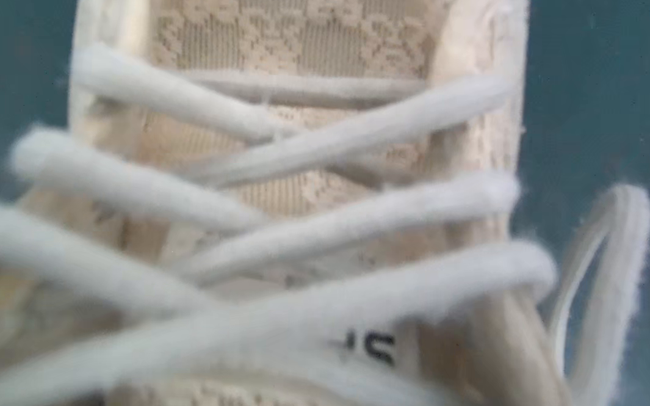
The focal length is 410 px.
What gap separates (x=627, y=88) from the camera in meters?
0.135

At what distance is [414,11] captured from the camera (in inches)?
3.61

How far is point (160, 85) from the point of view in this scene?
0.068 m

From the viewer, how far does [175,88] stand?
0.070 m

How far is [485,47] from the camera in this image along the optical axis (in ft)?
0.260

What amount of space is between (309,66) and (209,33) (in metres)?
0.024

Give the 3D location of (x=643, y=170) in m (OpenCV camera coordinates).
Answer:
(0.091, -0.010, 0.138)

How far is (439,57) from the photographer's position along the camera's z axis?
0.268 ft

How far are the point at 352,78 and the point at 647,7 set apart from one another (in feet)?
0.325

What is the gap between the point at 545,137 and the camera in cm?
13.3

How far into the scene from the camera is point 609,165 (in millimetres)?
136

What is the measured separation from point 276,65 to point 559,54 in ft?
0.292

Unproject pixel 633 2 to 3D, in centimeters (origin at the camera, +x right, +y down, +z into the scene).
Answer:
(8.7, -5.5, 13.4)

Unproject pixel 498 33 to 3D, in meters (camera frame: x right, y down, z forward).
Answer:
(0.031, -0.029, 0.080)

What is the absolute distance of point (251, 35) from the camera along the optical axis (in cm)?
9.0
